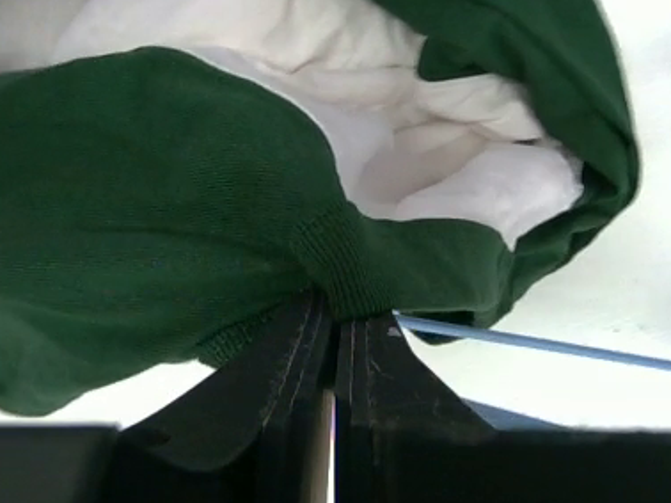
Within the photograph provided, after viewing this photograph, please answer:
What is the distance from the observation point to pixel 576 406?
0.449 m

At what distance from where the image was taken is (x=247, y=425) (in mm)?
79

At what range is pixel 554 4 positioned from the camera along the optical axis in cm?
32.3

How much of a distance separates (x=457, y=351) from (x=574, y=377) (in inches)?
3.22

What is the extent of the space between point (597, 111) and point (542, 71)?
1.51 inches

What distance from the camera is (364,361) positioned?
0.097 m

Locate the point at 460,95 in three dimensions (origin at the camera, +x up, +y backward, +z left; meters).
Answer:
(0.076, -0.331, -0.061)

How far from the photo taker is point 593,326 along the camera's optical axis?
0.431 m

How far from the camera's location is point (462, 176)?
13.12 inches

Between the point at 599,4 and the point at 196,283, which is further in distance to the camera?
the point at 599,4

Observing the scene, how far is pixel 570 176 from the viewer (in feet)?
1.116

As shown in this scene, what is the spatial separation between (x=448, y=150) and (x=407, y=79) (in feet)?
0.140

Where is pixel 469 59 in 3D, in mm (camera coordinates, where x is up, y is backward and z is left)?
(88, -312, -61)

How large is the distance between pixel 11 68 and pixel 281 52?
0.137 metres

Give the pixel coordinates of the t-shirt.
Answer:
(70, 183)

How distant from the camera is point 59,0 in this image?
338 mm

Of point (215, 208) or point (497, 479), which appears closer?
point (497, 479)

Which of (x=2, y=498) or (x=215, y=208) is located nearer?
(x=2, y=498)
